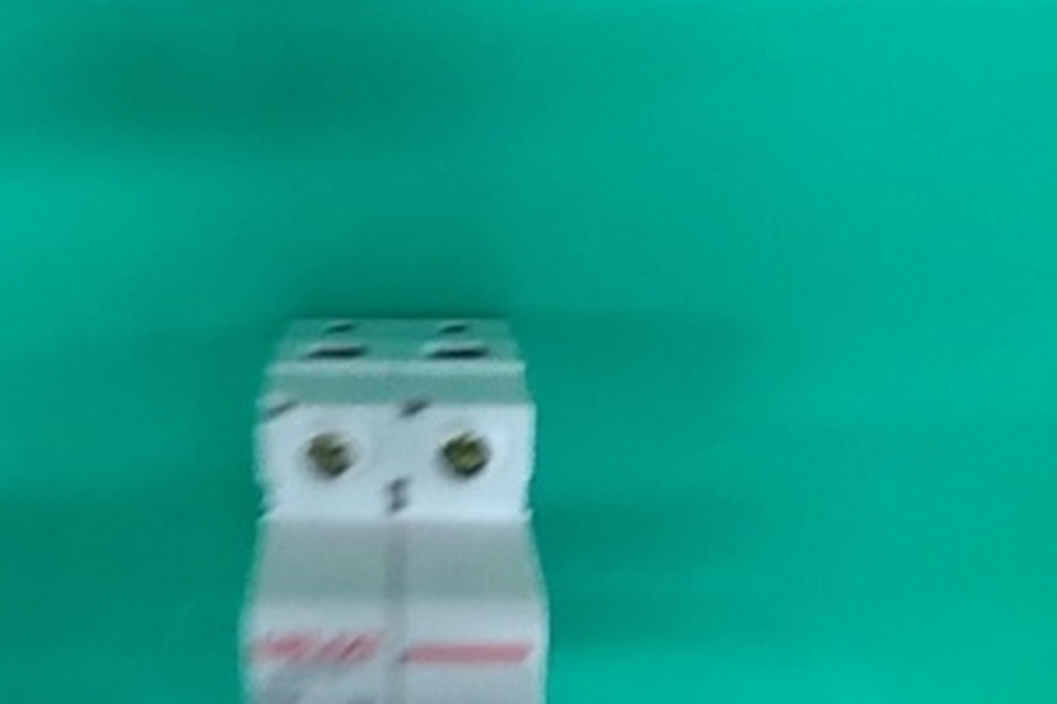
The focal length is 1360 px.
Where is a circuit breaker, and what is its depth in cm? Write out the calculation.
Pixel: (400, 667)
Edges: (246, 635), (544, 635)
Size in pixels = 544 − 246 = 298 px
Physical size ≈ 3.6 cm
Depth = focal length × physical size ÷ size in pixels = 1360 × 3.6 ÷ 298 = 16.4 cm
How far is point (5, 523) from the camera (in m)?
0.228
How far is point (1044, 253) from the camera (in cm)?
21.1
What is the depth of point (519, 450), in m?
0.180
